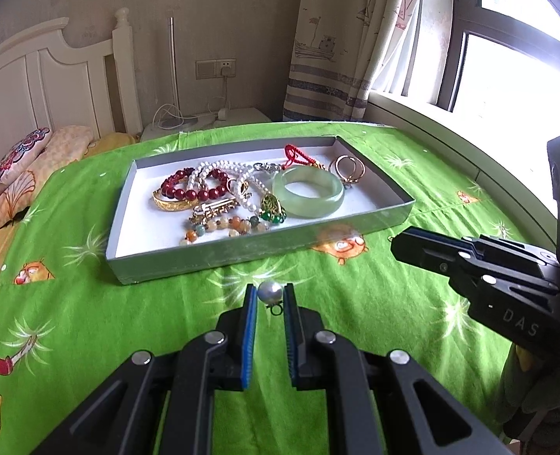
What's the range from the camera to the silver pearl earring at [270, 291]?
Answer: 122 millimetres.
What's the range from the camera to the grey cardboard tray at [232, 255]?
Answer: 183 millimetres.
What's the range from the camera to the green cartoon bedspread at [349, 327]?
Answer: 158 millimetres.
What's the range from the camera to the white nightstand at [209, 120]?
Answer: 862 millimetres.
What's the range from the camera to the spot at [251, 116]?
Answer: 929 millimetres.
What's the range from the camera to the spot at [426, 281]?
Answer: 191 millimetres.
